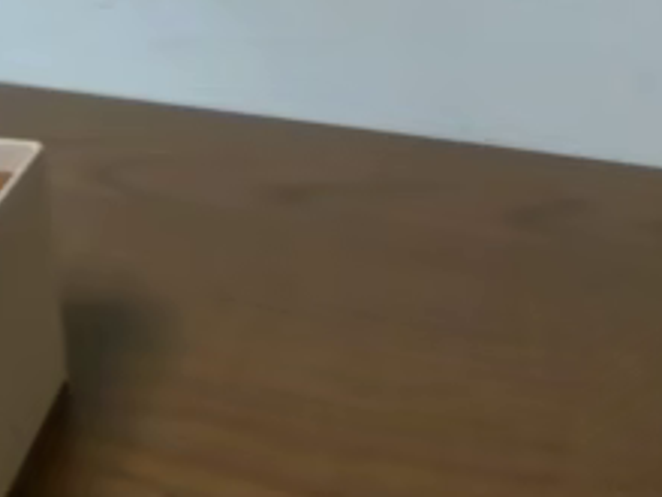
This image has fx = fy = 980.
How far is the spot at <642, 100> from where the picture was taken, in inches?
Estimated at 22.6 in.
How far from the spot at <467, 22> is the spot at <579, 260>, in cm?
They're about 16.7 cm apart.
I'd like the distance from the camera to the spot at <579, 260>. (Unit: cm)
It's about 49.2 cm away.
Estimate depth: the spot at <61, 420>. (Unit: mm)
372 mm or so.
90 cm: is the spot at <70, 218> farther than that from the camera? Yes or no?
no
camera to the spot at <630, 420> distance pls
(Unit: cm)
That's 38.5 cm.
